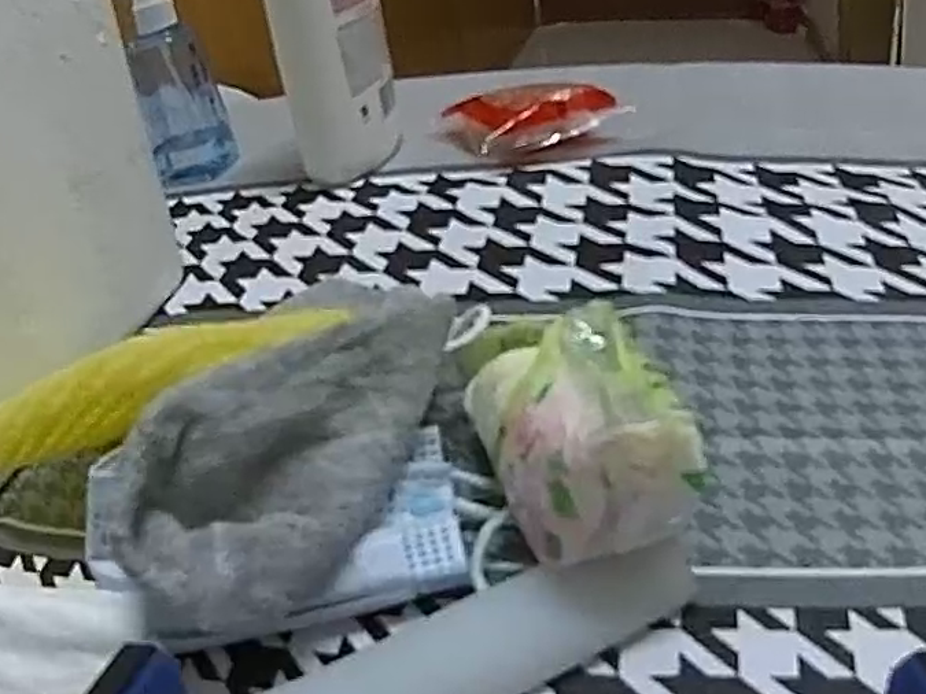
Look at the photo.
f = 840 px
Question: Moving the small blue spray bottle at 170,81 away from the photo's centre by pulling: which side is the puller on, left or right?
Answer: left

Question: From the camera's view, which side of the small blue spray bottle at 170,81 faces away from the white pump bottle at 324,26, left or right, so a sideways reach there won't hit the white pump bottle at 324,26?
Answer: left

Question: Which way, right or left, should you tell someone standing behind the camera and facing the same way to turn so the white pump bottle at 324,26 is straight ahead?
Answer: left

